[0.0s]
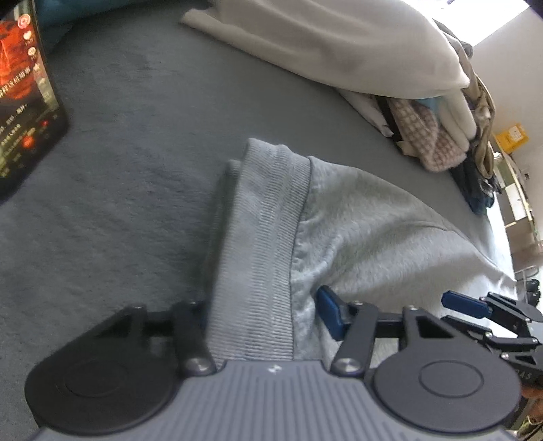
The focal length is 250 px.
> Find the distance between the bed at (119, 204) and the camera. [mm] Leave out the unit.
134
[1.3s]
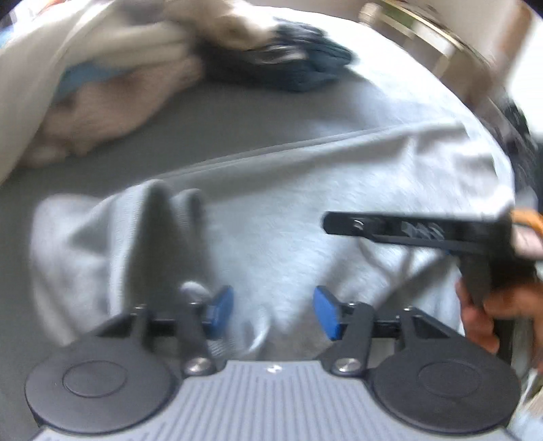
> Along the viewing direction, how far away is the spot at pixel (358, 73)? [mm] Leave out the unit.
519
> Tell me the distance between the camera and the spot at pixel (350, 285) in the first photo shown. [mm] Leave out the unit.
171
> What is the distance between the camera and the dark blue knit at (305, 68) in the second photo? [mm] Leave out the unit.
361
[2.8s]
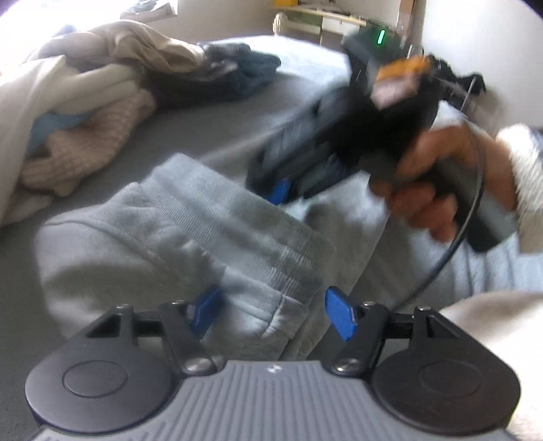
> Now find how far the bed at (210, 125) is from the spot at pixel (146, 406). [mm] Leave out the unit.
389
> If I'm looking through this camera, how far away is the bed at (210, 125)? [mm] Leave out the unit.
362
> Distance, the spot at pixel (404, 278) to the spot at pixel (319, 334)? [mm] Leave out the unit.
119
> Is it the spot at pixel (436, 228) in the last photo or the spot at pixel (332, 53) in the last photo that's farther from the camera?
spot at pixel (332, 53) in the last photo
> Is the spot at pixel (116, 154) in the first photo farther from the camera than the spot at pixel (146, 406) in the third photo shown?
Yes
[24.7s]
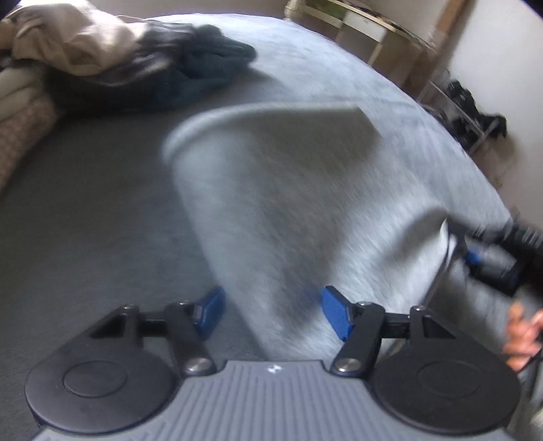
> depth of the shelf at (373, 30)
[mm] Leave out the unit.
959
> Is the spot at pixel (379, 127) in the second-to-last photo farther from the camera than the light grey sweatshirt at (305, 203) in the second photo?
No
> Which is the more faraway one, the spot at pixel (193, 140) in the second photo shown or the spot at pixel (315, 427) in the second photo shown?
spot at pixel (193, 140) in the second photo shown
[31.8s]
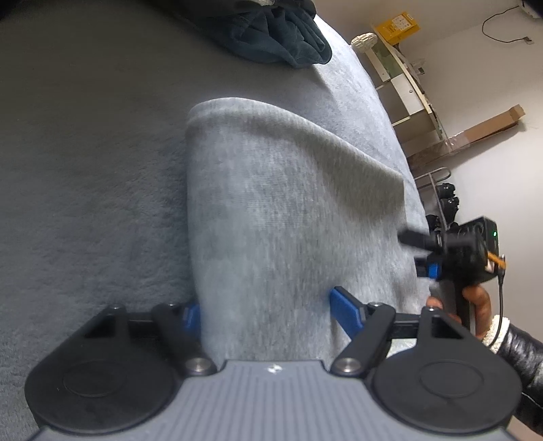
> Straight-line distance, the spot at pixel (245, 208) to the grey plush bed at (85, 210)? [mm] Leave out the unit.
84
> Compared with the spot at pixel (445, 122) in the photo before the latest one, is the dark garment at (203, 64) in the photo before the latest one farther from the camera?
No
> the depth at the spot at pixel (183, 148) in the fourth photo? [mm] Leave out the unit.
173
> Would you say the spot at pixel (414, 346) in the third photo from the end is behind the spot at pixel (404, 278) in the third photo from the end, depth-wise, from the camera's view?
No
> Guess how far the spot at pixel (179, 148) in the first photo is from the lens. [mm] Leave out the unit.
165
